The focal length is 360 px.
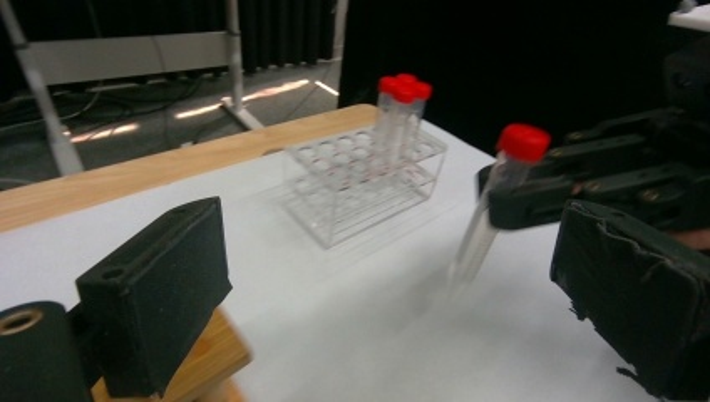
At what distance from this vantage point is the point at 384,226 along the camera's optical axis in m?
0.384

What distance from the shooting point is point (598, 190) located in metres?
0.163

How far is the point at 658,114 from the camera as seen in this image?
19.9 centimetres

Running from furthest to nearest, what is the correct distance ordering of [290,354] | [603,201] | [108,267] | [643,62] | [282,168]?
[643,62] → [282,168] → [290,354] → [603,201] → [108,267]

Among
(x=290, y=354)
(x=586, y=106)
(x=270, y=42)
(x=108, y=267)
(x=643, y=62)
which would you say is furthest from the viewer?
(x=270, y=42)

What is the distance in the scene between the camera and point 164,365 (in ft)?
0.225

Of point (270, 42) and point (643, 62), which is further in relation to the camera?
point (270, 42)

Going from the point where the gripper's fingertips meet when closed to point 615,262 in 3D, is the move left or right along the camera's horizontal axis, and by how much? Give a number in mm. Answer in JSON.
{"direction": "right", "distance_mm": 41}

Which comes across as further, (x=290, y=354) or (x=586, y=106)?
(x=586, y=106)

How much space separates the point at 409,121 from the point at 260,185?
179mm

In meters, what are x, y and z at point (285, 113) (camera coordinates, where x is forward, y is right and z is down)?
(1.931, -0.370, -0.472)

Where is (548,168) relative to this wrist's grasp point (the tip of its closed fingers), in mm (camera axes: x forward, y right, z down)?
(88, 98, -26)

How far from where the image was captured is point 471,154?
53.7 cm

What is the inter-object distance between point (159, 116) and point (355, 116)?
145.8 cm

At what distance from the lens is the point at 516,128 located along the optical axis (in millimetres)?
178

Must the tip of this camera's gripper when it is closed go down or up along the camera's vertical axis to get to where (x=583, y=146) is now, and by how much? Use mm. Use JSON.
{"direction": "up", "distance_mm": 39}

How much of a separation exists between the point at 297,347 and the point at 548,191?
0.650 feet

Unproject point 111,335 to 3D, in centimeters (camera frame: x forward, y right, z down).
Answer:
(6.0, -4.1, 2.2)

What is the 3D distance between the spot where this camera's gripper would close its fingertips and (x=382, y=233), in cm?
26.4

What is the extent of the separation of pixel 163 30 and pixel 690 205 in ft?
7.168

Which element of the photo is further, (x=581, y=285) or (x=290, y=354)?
(x=290, y=354)

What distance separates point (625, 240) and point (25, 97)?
235.2 cm

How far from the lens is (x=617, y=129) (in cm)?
20.7

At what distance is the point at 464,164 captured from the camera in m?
0.512

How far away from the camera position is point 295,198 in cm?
40.1

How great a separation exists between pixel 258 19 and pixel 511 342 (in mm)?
2302

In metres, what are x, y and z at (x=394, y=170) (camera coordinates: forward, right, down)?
(0.352, 0.038, -0.031)
